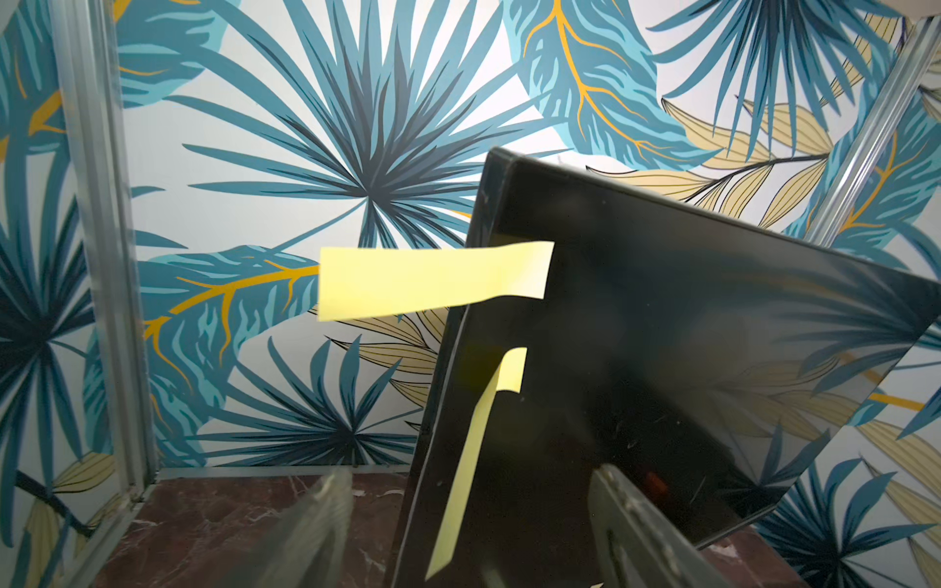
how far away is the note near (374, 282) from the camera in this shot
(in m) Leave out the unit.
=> 0.081
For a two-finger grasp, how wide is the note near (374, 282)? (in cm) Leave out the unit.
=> 1.7
